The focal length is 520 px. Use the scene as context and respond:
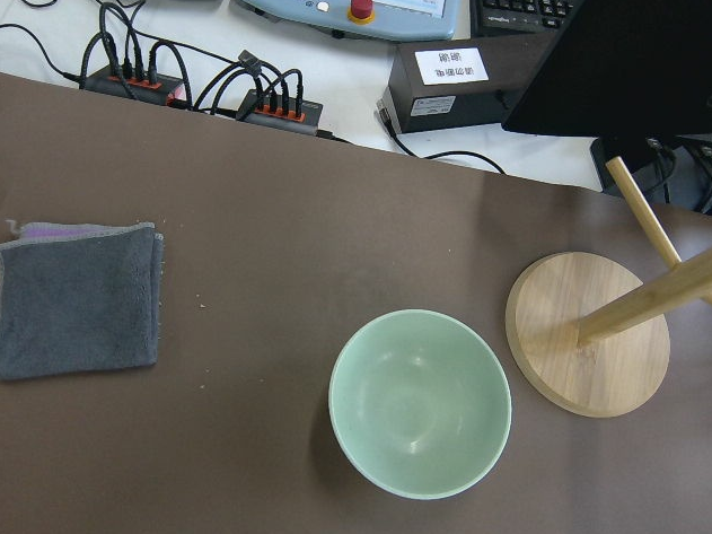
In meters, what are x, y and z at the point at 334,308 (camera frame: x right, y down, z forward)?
(-0.019, 0.036, 0.453)

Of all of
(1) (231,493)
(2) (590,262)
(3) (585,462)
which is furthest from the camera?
(2) (590,262)

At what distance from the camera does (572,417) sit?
1.453ft

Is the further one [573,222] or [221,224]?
[573,222]

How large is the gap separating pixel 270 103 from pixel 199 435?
1.237ft

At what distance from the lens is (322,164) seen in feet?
1.660

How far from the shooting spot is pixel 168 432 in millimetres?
403

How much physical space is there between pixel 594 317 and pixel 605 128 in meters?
0.204

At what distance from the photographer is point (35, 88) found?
19.77 inches

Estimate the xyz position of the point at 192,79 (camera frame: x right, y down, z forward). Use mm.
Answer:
(-198, -227, 631)

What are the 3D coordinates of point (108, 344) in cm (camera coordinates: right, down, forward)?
(-19.4, 6.1, 41.1)

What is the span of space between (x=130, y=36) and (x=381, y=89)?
1.003ft

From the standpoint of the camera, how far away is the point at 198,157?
19.45 inches

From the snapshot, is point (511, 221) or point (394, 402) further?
point (511, 221)

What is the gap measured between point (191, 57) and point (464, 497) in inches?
22.78

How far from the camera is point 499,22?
2.317 ft

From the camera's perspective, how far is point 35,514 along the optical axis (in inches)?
14.70

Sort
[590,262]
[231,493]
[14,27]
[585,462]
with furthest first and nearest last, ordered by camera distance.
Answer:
[14,27], [590,262], [585,462], [231,493]

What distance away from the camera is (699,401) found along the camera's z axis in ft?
1.509

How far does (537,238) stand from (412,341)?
178 millimetres

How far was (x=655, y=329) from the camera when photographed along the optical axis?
46.8 cm

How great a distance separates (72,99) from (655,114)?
22.21 inches

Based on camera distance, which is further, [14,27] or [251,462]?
[14,27]
